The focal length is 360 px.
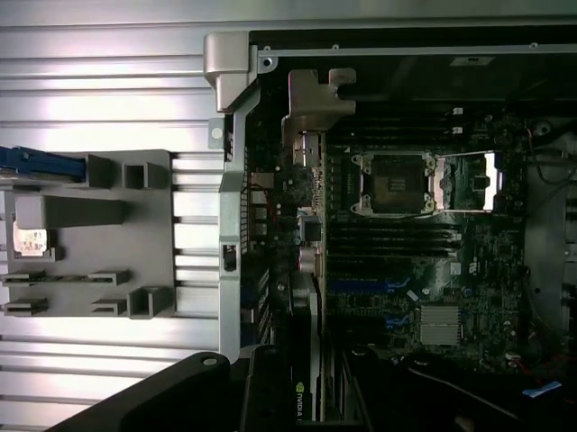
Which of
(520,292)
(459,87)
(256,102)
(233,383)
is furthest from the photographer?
(520,292)

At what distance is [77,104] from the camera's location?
0.447 meters

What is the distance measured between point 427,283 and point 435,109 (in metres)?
0.196

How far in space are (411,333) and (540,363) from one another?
148 millimetres

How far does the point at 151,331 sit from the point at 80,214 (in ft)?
0.586

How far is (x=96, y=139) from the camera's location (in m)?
0.446

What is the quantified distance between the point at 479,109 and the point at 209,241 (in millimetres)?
347

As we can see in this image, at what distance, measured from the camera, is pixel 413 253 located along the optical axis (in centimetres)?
40.2

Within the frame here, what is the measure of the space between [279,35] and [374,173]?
19.6 cm

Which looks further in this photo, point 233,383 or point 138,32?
point 138,32

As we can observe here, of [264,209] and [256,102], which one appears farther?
[264,209]

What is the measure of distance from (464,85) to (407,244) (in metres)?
0.174

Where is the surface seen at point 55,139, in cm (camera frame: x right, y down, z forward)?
(-29.8, -10.3, 45.1)

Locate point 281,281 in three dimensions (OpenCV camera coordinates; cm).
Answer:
(-0.7, 7.1, 41.7)

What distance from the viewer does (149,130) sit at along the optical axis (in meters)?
0.440

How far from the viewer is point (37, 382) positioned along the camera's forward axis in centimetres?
46.4

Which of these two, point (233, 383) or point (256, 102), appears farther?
point (256, 102)

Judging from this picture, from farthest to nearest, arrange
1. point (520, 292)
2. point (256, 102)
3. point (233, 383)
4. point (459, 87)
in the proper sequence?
1. point (520, 292)
2. point (459, 87)
3. point (256, 102)
4. point (233, 383)

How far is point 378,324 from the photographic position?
409 millimetres

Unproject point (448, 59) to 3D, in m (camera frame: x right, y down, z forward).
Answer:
(0.123, -0.123, 0.269)

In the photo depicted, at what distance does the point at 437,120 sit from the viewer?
394mm

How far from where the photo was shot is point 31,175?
1.098 feet

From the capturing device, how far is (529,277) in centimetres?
37.6
